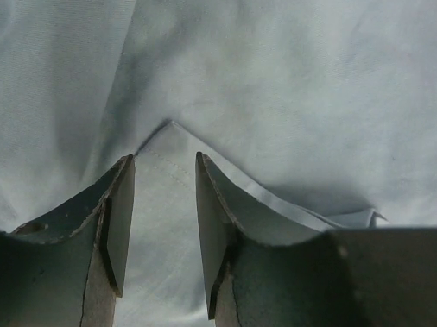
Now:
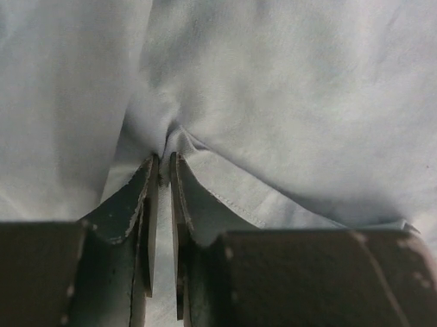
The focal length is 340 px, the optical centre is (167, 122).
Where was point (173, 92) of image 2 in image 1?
[163, 84]
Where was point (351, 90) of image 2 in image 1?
[322, 86]
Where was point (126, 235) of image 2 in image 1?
on the gripper
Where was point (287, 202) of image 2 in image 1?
[264, 192]
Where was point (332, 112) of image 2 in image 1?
[306, 106]
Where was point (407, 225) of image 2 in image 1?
[375, 214]
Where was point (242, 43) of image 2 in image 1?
[224, 41]
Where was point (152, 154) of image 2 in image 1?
moved
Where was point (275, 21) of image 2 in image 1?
[254, 22]
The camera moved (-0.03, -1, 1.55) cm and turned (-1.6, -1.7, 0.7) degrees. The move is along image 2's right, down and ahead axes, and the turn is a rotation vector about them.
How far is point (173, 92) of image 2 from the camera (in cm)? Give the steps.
Match in image 1: (163, 84)
Lens distortion: small
Without the rotation = (163, 84) rotated by (1.6, 1.7, -0.7) degrees = (173, 74)
Disparity in y = 74 - 92 = -18 px
Pixels from centre = 74 - 122 = -48 px
Depth = (focal length × move down - pixels from centre × move ahead) / disparity = (340 × (-1) - (-48) × 1.55) / (-18) = (-340 - (-74.4)) / (-18) = -265.6 / (-18) = 14.8 cm
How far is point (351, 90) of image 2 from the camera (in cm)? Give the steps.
Match in image 1: (322, 86)
Lens distortion: small
Without the rotation = (322, 86) rotated by (1.6, 1.7, -0.7) degrees = (334, 74)
Disparity in x = 334 - 351 = -17 px
Pixels from centre = 334 - 167 = 167 px
Depth = (focal length × move right - pixels from centre × move ahead) / disparity = (340 × (-0.03) - 167 × 1.55) / (-17) = (-10.2 - 258.85) / (-17) = -269.05 / (-17) = 15.8 cm
